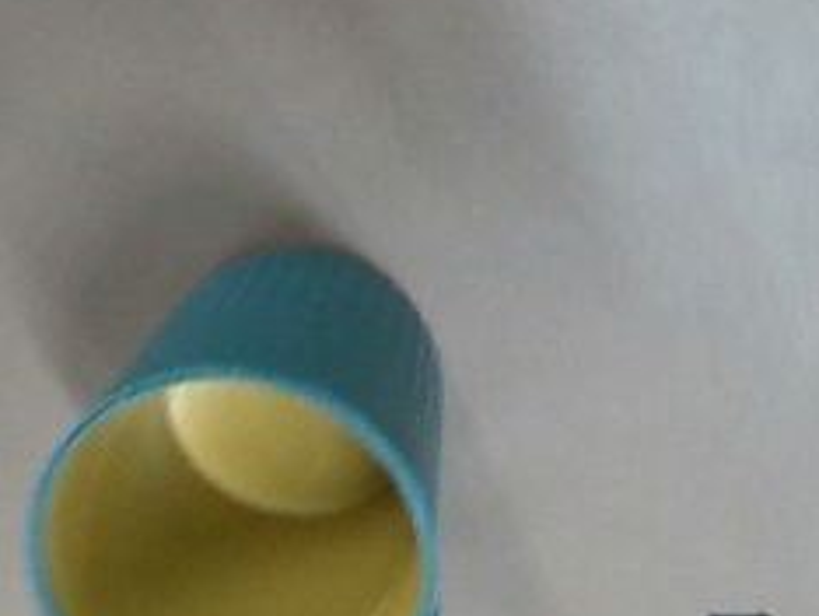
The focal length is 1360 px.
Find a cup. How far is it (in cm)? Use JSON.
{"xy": [236, 561], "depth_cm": 31.5}
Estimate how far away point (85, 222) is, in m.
0.339
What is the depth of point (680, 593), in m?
0.344
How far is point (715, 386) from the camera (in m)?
0.332
